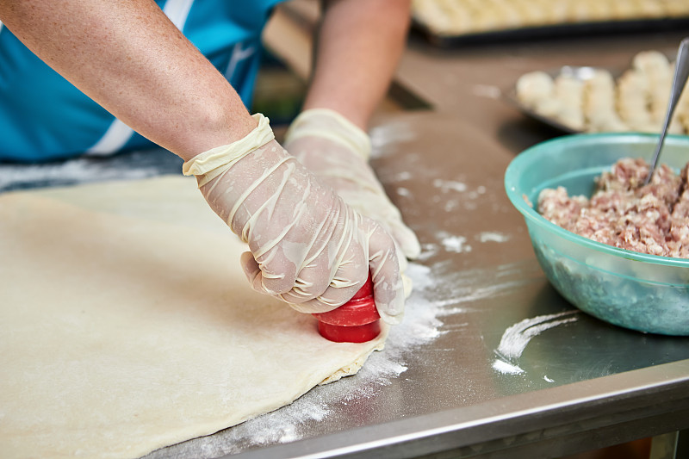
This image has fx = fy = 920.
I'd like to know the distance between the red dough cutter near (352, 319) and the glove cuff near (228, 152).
16.9 centimetres
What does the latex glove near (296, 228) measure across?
9.2 centimetres
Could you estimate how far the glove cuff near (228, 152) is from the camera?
66.0 centimetres
